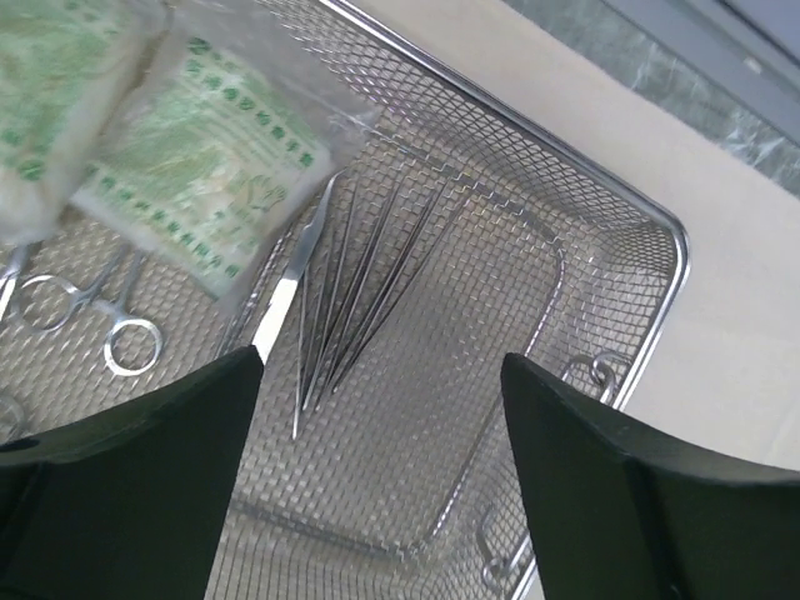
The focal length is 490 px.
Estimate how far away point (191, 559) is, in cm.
10.3
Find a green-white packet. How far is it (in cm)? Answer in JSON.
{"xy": [218, 150], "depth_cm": 20.9}
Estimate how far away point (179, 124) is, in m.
0.207
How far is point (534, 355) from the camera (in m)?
0.285
